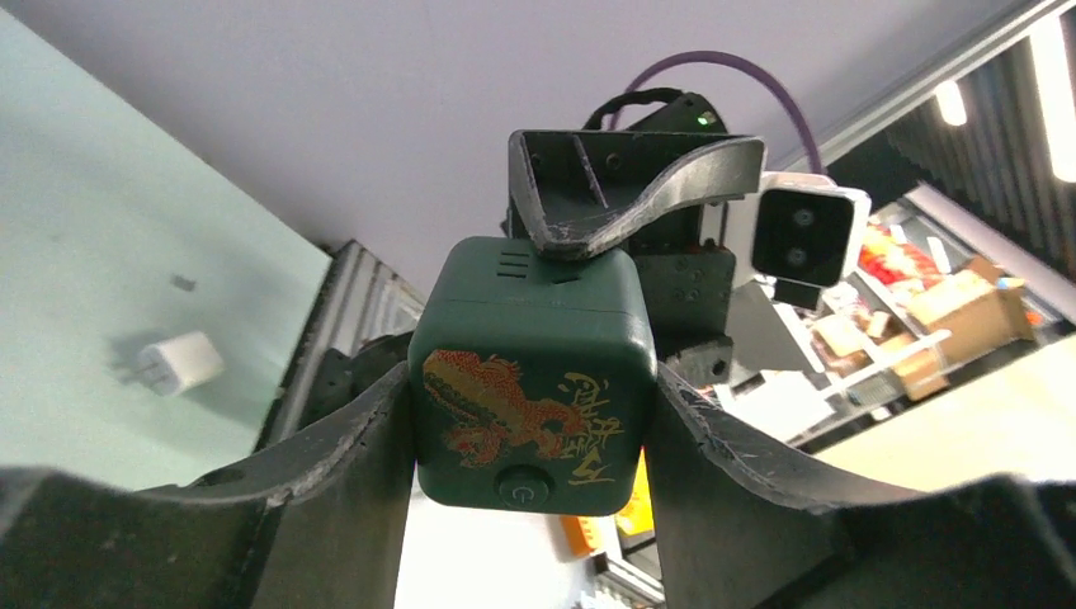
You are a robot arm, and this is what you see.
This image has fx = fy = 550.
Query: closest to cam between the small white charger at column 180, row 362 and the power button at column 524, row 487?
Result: The power button is in front.
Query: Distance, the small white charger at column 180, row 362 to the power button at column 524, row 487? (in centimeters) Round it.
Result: Roughly 41 cm.
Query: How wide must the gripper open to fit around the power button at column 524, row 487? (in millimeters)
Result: My estimate is 13 mm.
